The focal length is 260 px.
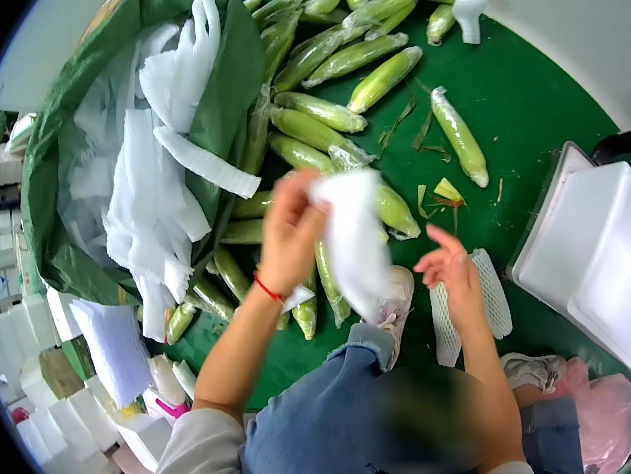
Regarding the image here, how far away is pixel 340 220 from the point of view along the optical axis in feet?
0.897

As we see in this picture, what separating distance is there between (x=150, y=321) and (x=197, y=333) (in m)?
0.403

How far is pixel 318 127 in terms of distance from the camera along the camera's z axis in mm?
488

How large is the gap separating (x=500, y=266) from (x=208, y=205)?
2.033 feet

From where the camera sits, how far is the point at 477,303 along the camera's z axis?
25.4cm

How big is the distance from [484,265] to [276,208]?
1.382 ft

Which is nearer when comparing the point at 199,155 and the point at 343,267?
the point at 343,267

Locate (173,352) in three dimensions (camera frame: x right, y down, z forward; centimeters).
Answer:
(-52.6, 40.4, 76.0)

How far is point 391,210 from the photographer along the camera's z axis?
1.538 ft

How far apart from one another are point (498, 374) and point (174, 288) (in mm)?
488

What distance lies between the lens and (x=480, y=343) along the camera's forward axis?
245 mm

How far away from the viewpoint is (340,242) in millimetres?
284

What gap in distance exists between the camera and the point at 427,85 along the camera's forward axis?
0.472 m

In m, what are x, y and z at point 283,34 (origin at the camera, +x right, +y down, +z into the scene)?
(-0.091, -0.438, 0.437)

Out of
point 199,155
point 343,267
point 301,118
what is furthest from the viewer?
point 301,118

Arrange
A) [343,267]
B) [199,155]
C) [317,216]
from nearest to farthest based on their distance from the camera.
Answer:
[317,216] < [343,267] < [199,155]

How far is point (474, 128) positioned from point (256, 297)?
0.543 meters

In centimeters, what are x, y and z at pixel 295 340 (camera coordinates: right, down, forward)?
(-5.6, 25.8, 61.6)

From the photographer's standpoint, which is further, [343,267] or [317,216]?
[343,267]

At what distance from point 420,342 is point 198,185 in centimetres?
57.0

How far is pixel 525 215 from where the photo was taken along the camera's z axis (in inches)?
17.41

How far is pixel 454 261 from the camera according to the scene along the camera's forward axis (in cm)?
24.4
